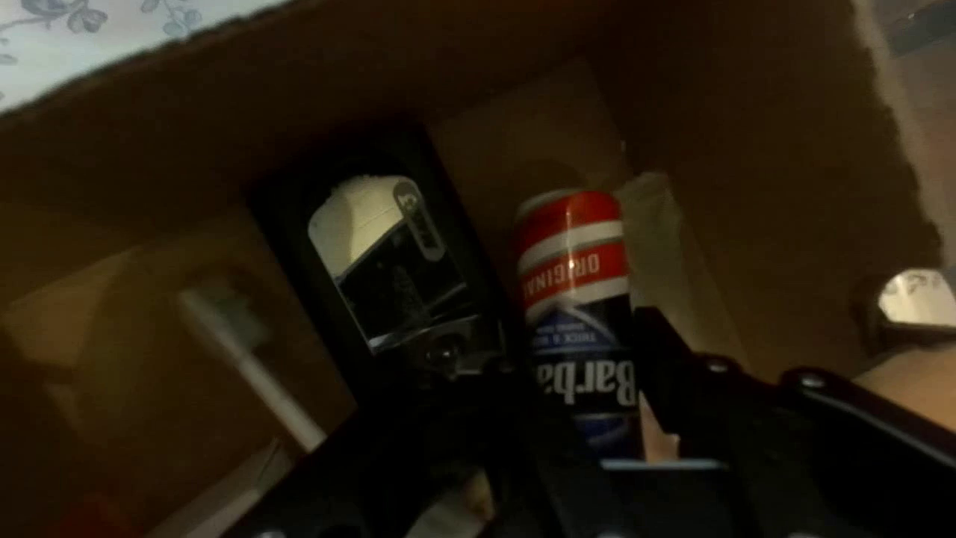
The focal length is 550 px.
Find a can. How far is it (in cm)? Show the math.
Location: (572, 260)
Edges: (528, 330), (630, 322)
Size in the image = sqrt((630 - 528)**2 + (330 - 322)**2) = 102 px
Physical size ~ 2.8 cm
Depth = focal length * physical size / size in the image = 550 * 2.8 / 102 = 15.1 cm
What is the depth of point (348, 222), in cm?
15.7
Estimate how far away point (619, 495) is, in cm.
7.8
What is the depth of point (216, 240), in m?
0.171
